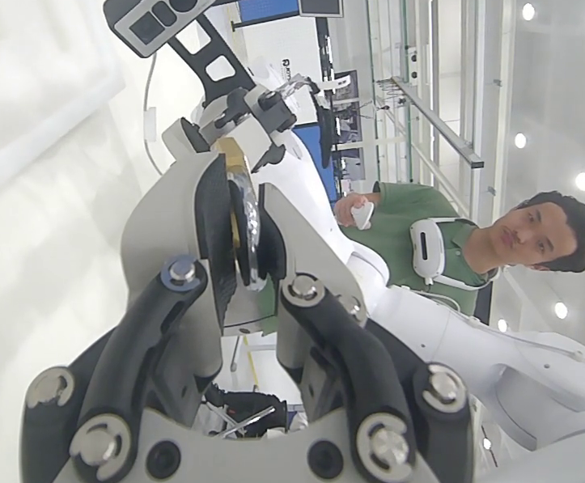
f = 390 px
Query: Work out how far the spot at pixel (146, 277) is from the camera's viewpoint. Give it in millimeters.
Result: About 100 millimeters.
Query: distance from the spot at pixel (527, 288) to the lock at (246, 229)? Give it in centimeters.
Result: It's about 571.4 centimeters.
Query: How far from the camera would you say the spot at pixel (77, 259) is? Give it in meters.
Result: 0.374 meters or so.
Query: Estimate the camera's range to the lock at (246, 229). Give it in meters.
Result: Depth: 0.120 meters.
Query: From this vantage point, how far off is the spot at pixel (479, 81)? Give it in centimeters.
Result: 449.8 centimeters, roughly.
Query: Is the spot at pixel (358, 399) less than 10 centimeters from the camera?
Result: yes
